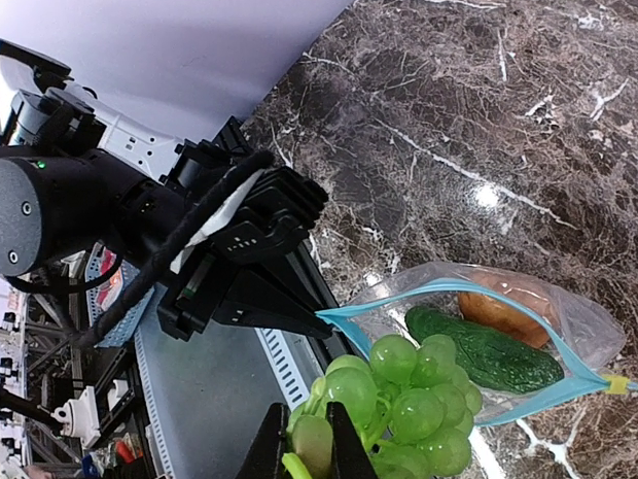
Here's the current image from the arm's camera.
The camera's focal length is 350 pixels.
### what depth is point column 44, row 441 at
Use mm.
The photo places point column 44, row 441 at a depth of 2018 mm.

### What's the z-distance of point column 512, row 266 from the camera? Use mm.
The camera is separated from point column 512, row 266 by 291 mm.

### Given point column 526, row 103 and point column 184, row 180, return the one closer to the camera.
Point column 526, row 103 and point column 184, row 180 differ in depth, and the closer of them is point column 526, row 103.

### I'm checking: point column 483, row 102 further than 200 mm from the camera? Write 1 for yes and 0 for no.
1

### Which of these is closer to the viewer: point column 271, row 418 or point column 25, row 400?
Comparing point column 271, row 418 with point column 25, row 400, the nearer to the camera is point column 271, row 418.

